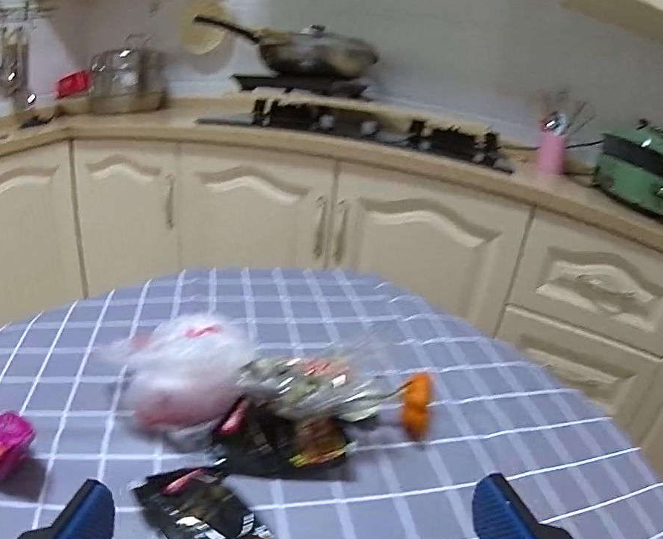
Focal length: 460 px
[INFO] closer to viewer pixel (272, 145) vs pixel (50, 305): Pixel (272, 145).
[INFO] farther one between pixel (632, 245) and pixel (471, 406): Pixel (632, 245).
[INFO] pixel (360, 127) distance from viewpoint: 1018 millimeters.
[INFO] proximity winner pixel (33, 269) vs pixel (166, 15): Pixel (33, 269).
